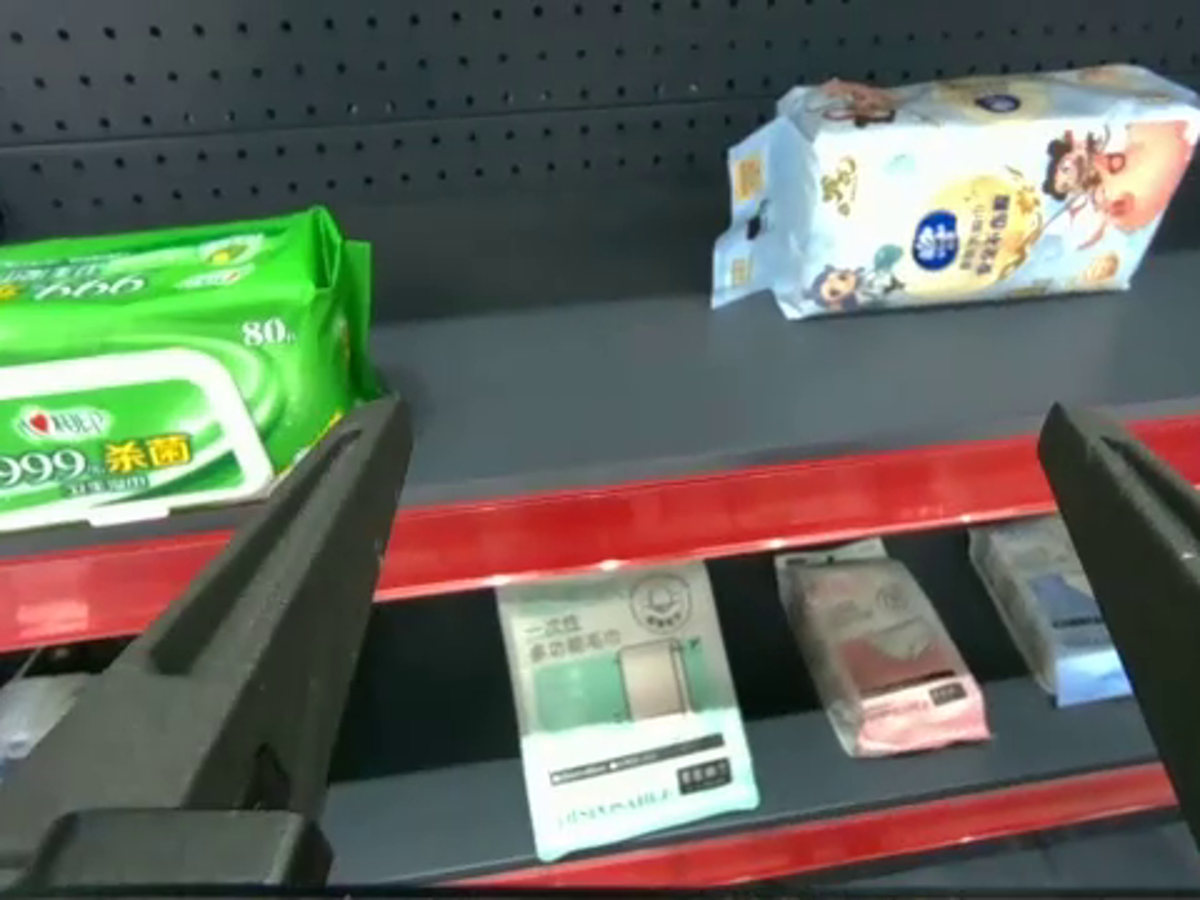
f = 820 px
If the arm carries something sideways from the packet @ [633, 741] to the pale blue pack, which direction does it move across the picture, right or left?
1) right
2) left
Answer: 1
Would moving the pale blue pack rightward in the camera view bring it horizontally closer to the packet @ [633, 741]?
1) no
2) yes
Answer: 1
After a quarter turn clockwise of the image, which of the packet @ [633, 741] or the pale blue pack lies closer to the left edge?
1) the packet
2) the pale blue pack
Answer: 1
